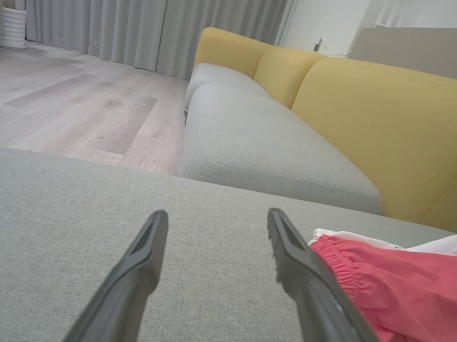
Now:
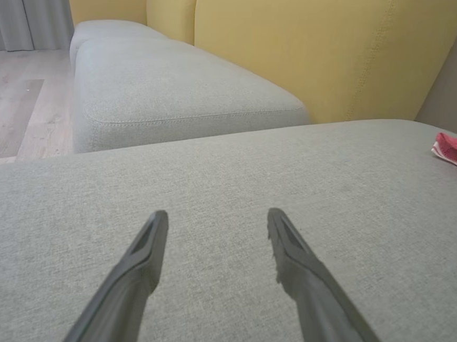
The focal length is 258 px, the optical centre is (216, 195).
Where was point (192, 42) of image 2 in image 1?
[290, 106]
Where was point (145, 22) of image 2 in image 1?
[253, 75]
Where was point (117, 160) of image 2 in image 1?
[232, 198]
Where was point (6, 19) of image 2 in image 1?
[144, 43]
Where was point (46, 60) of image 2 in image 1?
[162, 83]
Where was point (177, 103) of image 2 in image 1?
[273, 162]
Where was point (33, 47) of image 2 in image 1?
[155, 69]
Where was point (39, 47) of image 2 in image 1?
[159, 71]
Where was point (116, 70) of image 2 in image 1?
[230, 119]
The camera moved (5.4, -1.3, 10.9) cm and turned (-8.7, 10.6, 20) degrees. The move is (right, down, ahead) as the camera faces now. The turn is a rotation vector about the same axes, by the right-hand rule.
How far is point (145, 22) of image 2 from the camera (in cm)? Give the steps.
In image 1: (253, 75)
Lens distortion: small
With the camera's turn undone = (253, 75) rotated by (8.7, -10.6, -20) degrees = (152, 26)
Disparity in x = 152 - 145 = 7 px, too small to triangulate
Depth ≈ 225.8 cm
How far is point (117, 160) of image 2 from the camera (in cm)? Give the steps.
In image 1: (232, 198)
Lens distortion: small
With the camera's turn undone = (232, 198) rotated by (8.7, -10.6, -20) degrees = (178, 162)
Disparity in x = 178 - 117 = 61 px
Pixels from centre = 178 - 216 = -38 px
Depth = (focal length · move right - pixels from centre · move ahead) / disparity = (258 · 5.4 - (-38) · 10.9) / 61 = (1393.2 - (-414.2)) / 61 = 1807.4 / 61 = 29.6 cm
